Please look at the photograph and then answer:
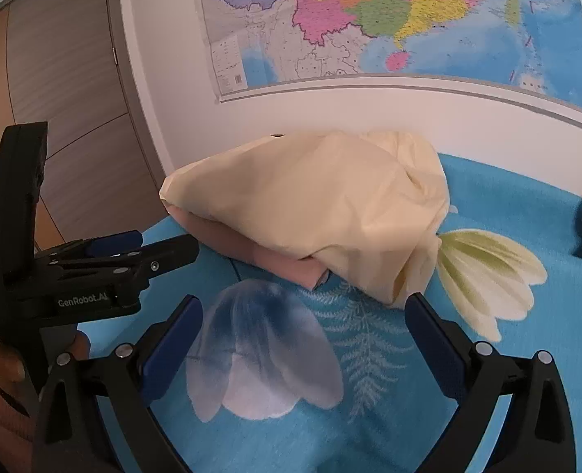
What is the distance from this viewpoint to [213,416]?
0.141m

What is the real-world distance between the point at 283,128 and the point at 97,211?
41.88 inches

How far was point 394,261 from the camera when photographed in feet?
0.567

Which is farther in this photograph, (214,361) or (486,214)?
(486,214)

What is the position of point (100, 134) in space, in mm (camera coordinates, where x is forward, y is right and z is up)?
(887, -914, 470)

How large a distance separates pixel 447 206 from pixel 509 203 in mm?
124

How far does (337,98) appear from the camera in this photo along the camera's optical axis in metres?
0.357

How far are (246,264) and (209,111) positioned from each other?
0.593 m

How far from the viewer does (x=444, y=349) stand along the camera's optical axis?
0.071 meters

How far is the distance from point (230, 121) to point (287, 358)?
2.005 ft

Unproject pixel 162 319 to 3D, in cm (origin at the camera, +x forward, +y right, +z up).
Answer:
(22.3, -12.9, -8.3)

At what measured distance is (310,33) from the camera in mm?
308

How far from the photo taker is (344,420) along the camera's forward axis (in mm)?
126

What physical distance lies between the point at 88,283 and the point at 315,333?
156mm

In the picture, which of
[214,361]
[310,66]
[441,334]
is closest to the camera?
[441,334]

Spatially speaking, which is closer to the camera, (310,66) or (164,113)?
(310,66)

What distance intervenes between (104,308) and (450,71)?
37.4 cm

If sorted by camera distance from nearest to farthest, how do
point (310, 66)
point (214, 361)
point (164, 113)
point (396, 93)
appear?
1. point (214, 361)
2. point (396, 93)
3. point (310, 66)
4. point (164, 113)

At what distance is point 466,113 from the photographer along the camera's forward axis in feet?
0.747

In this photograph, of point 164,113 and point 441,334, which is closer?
point 441,334

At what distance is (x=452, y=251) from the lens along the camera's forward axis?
211 mm

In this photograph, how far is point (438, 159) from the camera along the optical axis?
26.9 cm

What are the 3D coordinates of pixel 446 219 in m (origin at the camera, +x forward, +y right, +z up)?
(0.244, 0.172, 0.018)
